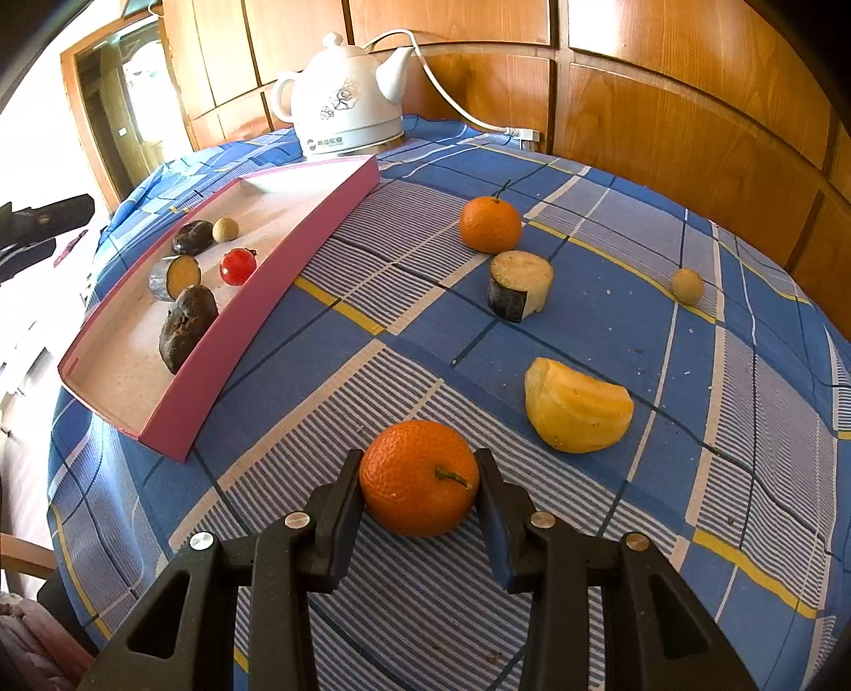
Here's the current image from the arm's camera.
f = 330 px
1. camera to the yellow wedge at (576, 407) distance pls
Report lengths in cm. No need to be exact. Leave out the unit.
11
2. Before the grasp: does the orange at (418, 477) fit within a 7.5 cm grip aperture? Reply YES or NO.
YES.
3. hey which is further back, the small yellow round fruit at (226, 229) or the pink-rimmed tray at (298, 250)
small yellow round fruit
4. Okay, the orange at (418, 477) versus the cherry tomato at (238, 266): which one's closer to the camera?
orange
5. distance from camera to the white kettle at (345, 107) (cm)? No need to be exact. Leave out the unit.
29
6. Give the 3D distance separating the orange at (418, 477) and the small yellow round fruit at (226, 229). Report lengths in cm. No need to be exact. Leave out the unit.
27
